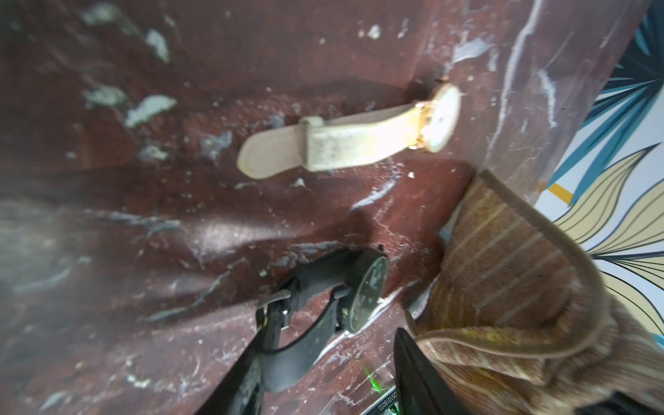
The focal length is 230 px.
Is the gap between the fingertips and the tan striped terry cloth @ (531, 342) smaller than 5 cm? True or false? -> False.
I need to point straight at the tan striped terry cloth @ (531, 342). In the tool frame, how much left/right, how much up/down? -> 10.9 cm to the right; 3.1 cm down.
